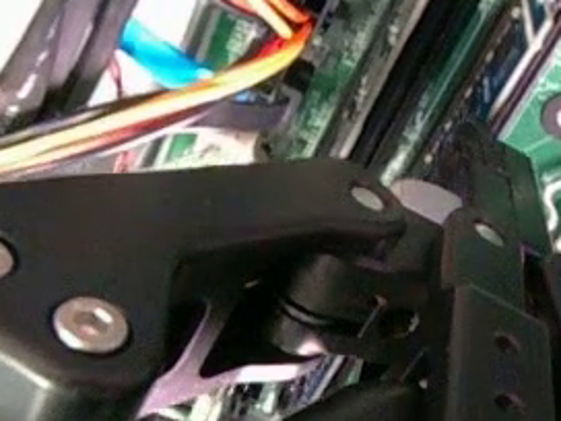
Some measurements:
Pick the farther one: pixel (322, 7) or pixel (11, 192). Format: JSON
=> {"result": "pixel (322, 7)"}
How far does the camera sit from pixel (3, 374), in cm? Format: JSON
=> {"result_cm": 7.3}
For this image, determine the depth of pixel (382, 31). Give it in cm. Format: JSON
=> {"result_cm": 17.1}
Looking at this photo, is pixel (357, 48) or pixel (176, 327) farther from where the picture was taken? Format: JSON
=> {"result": "pixel (357, 48)"}
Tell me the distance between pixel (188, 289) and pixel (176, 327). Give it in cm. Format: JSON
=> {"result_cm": 0.7}
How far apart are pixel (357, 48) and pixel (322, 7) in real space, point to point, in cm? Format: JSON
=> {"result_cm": 2.6}
